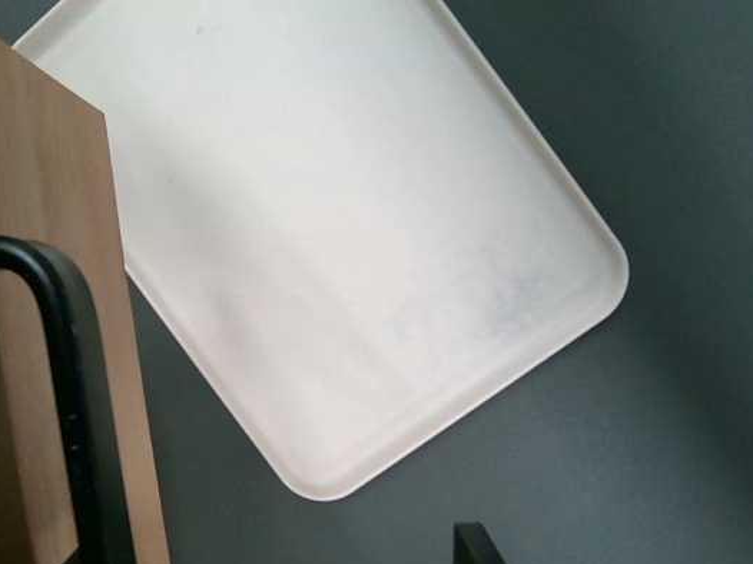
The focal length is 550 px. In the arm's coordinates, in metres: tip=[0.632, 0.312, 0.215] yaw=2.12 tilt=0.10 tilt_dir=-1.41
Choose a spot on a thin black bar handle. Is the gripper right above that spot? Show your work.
Thin black bar handle: pixel (53, 278)
Where the gripper would land: (339, 391)
Gap right in the image ≈ -0.041 m
Gap up in the image ≈ 0.071 m
Image right, in the arm's axes = (cos(yaw), sin(yaw)) = (cos(2.12), sin(2.12)) = (-0.522, 0.853)
Image up, in the arm's axes = (-sin(yaw), cos(yaw)) = (-0.853, -0.522)
Move = gap right × image right + gap up × image up = -0.041 × (-0.522, 0.853) + 0.071 × (-0.853, -0.522) = (-0.039, -0.072) m
Target = tip + move = (0.632, 0.312) + (-0.039, -0.072) = (0.593, 0.240) m
Distance to move = √((-0.039)² + (-0.072)²) = 0.082 m
Lined up (within 0.02 m)? 0.082 ≥ 0.02, so no
